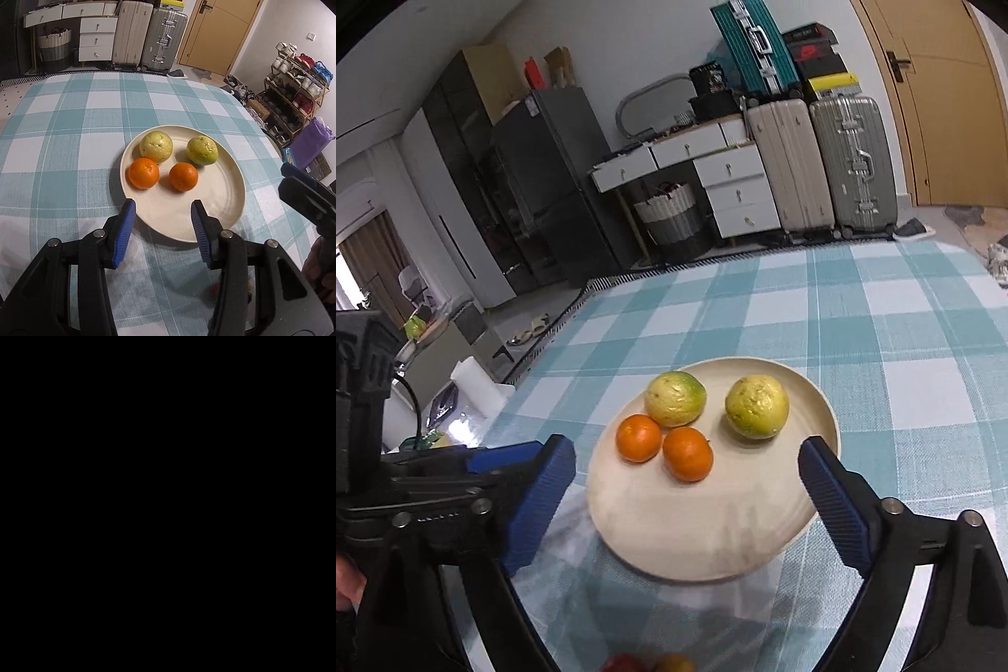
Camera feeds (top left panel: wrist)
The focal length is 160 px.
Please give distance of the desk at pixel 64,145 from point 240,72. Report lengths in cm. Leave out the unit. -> 266.1
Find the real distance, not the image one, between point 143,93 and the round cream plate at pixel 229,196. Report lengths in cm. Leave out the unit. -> 33.8
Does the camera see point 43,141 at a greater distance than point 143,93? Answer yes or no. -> No
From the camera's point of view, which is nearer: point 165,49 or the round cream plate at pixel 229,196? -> round cream plate at pixel 229,196
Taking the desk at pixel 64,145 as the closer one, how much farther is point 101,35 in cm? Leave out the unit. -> 83.0
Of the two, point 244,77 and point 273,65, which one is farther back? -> point 244,77
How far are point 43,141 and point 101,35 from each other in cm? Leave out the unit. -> 158.6
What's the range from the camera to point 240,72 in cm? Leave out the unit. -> 200.1
